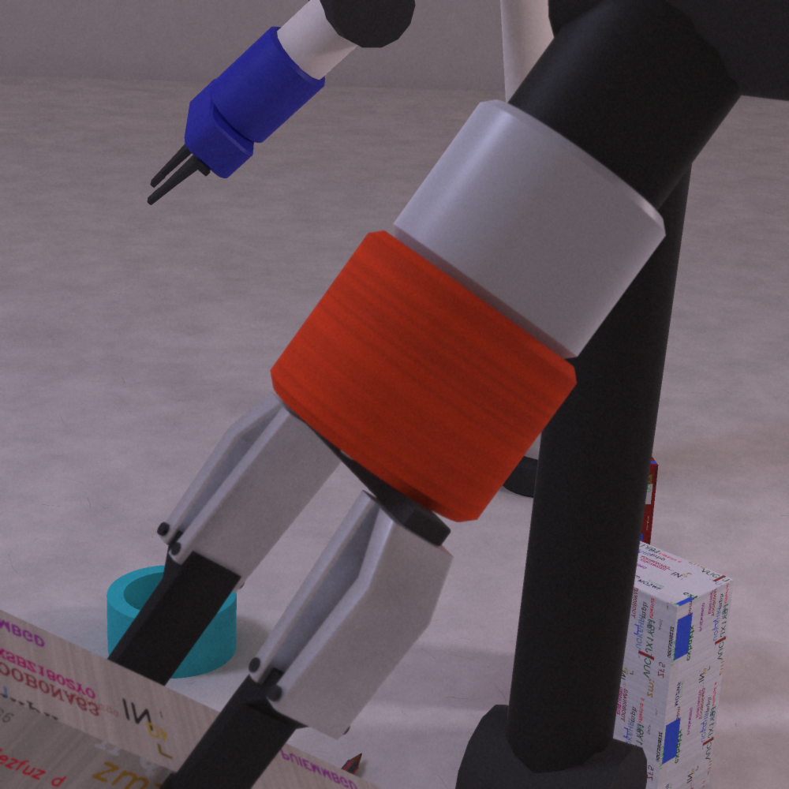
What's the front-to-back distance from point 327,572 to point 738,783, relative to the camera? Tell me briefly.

Approximately 71.5 centimeters.

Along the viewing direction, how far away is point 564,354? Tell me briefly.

Approximately 48.8 centimeters.

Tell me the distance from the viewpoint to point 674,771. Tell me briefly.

I'd estimate 113.9 centimeters.

